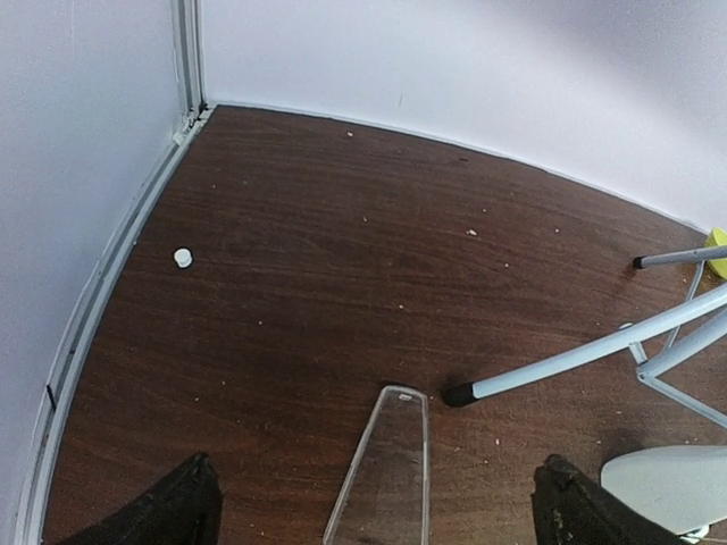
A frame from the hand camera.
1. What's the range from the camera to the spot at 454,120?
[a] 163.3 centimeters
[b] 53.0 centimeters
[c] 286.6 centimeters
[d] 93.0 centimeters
b
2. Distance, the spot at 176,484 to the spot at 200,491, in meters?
0.012 meters
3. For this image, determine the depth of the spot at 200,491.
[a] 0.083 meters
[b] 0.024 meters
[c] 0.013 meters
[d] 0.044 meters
a
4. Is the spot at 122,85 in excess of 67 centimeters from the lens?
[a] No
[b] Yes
a
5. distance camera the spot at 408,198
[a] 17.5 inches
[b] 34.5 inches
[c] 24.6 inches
a
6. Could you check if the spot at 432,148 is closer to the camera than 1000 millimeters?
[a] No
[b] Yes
b
